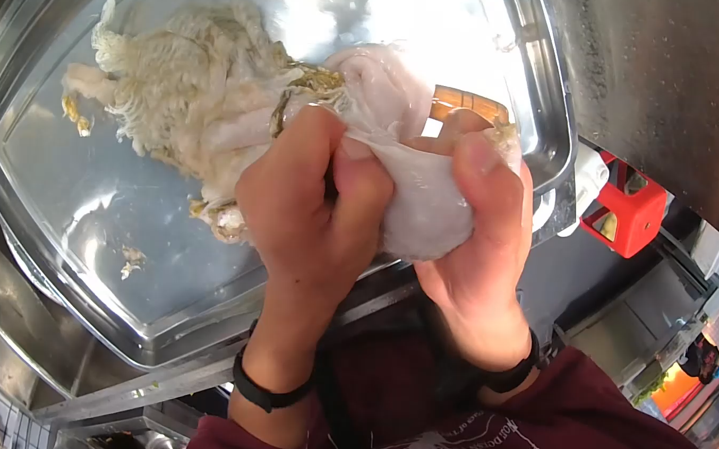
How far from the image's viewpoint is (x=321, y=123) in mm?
122

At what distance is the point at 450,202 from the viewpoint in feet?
0.42

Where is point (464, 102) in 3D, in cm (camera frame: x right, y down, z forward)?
(8.7, -10.2, 25.0)

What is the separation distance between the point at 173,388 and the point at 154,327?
0.586 ft

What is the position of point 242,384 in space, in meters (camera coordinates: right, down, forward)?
(-0.094, 0.126, 0.226)

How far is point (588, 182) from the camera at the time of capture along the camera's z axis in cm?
94.0

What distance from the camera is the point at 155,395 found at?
1.435 ft

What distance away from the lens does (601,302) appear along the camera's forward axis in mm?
1984

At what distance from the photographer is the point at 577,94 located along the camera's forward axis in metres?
0.27

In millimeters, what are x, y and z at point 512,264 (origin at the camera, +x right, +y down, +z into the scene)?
(69, 18, 135)

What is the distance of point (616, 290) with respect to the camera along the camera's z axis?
193.3 centimetres

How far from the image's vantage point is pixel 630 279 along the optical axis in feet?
6.30

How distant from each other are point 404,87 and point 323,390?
1.172 feet

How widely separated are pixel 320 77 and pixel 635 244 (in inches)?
60.29

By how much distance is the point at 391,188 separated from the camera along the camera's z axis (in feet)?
0.44
